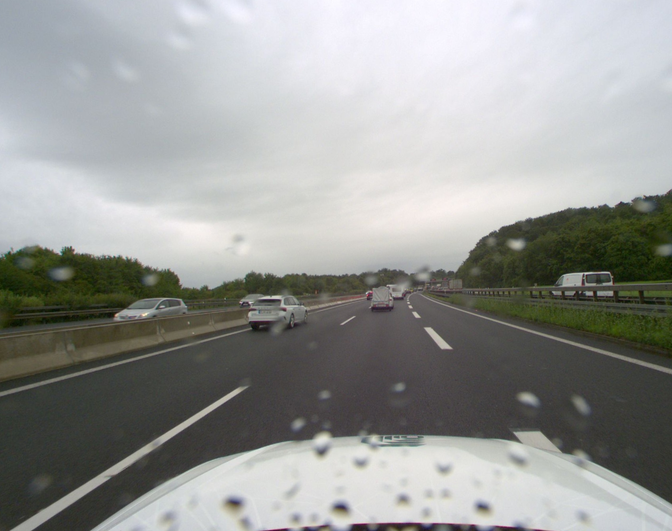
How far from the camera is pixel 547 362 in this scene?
7.27 meters

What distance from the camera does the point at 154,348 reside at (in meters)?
12.0

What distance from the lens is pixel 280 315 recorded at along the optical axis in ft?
51.7

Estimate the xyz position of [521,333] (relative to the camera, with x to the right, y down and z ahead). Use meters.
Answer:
(6.43, 2.30, 12.28)

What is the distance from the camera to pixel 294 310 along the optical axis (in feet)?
57.4

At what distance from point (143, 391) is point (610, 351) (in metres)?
9.70

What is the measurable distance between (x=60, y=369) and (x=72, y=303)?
24.6m

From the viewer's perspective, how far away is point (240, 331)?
16.7 m

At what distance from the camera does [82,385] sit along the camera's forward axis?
735 centimetres

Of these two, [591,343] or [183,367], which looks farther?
[591,343]

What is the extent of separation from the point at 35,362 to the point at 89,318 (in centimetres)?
2639

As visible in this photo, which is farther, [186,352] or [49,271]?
[49,271]

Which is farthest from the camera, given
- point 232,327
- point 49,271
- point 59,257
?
point 59,257

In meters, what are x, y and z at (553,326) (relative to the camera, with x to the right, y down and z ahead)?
(8.74, 2.41, 14.15)

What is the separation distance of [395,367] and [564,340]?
6.24 metres

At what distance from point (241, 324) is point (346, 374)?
12.9 m

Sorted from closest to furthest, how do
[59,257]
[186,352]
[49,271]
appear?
1. [186,352]
2. [49,271]
3. [59,257]

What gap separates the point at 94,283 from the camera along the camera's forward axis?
2981 inches

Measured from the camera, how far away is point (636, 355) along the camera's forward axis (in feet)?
25.0

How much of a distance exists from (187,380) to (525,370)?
613cm

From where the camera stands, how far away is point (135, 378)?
25.2 feet

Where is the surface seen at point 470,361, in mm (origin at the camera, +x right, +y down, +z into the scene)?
(2924, 2035, 7802)

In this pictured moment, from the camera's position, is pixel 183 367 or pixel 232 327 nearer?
pixel 183 367
